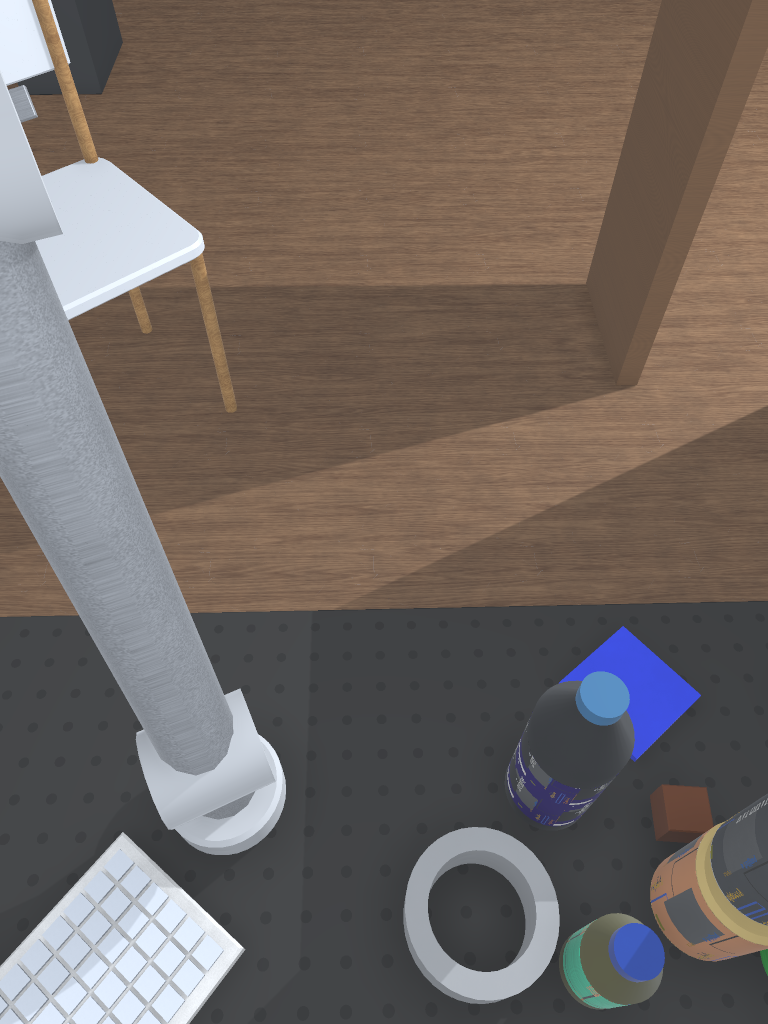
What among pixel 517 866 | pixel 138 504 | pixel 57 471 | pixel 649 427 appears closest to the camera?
pixel 57 471

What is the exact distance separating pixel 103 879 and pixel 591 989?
1.166ft

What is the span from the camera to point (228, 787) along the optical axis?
0.50 m

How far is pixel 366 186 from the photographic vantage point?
2351mm

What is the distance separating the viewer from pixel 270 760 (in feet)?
1.95

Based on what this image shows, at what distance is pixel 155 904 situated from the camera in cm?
55.0

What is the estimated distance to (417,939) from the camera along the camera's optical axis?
51.0 centimetres

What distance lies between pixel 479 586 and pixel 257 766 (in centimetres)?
103.3

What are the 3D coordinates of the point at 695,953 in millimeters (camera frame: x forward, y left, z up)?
(531, -223, -315)

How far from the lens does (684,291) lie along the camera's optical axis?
205.1 centimetres

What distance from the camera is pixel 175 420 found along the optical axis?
69.46 inches

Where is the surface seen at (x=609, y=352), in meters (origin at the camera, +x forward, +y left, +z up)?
(1.876, -0.569, 0.402)

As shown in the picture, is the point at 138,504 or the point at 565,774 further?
the point at 565,774

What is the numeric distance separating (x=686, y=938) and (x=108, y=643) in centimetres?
44.4

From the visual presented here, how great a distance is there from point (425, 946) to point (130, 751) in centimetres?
28.9

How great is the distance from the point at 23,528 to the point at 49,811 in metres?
1.12

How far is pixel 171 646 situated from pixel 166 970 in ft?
0.89

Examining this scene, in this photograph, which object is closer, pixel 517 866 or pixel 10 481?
pixel 10 481

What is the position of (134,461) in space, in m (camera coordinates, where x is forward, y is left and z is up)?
(1.690, 0.567, 0.115)

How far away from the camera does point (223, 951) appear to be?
535 millimetres

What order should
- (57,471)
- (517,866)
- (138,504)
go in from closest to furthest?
(57,471) < (138,504) < (517,866)

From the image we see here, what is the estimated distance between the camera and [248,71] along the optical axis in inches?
110.43
